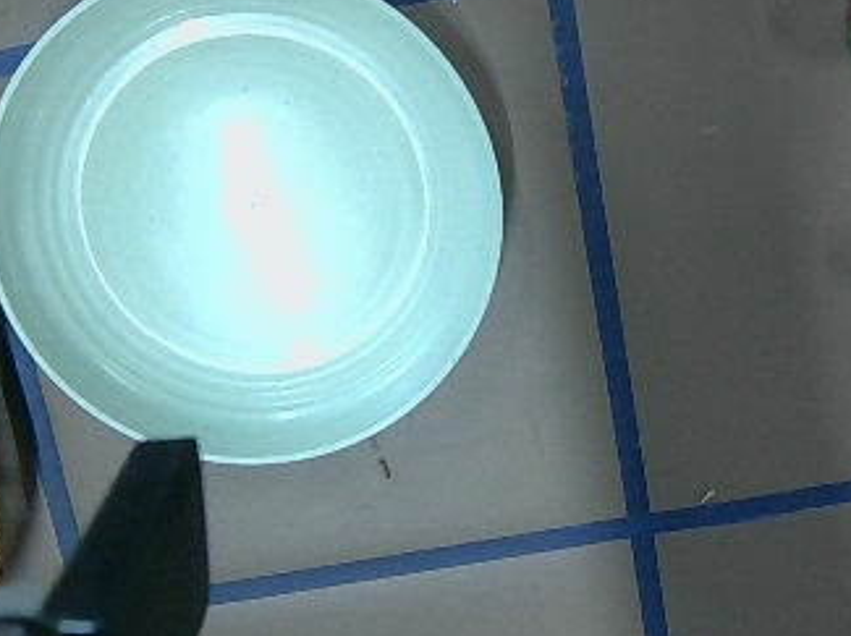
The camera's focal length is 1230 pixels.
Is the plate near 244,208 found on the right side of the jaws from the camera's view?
No.
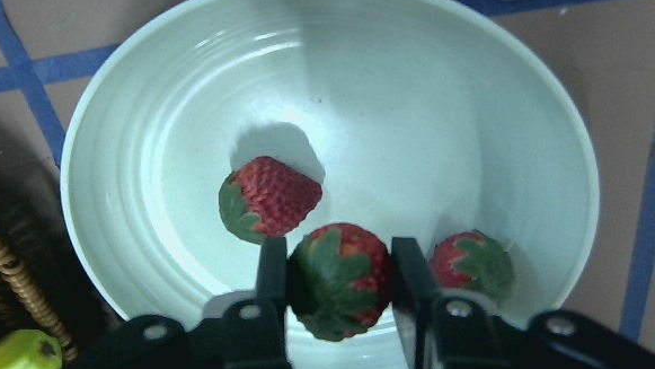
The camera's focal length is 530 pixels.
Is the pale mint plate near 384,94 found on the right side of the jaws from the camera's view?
Yes.
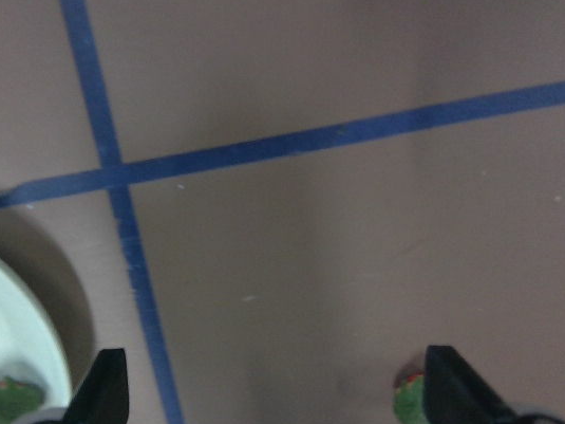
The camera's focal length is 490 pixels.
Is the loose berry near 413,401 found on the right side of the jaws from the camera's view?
Yes.
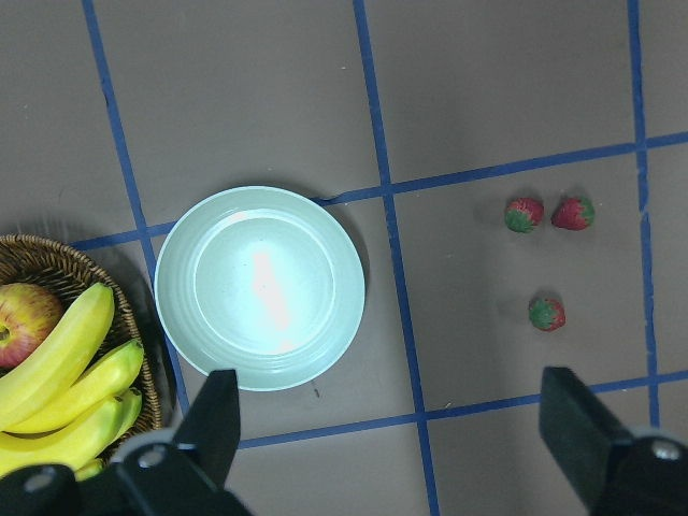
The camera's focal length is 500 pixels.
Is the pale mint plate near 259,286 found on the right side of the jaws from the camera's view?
No.
